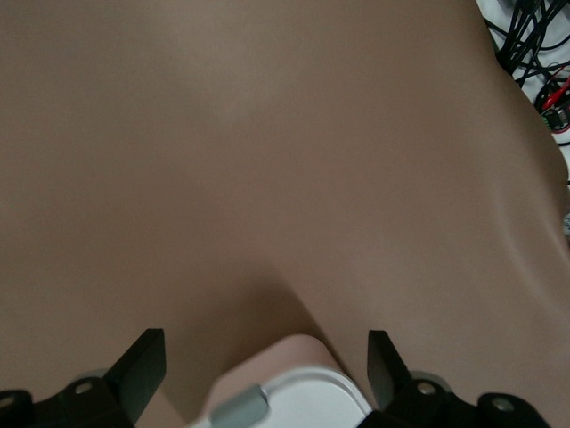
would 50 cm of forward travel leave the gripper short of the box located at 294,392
No

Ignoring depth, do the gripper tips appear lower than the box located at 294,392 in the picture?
No

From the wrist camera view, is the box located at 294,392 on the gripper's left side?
No

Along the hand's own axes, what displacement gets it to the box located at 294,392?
Right 1.7 cm, down 13.9 cm, forward 18.7 cm

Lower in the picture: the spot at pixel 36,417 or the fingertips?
The spot at pixel 36,417

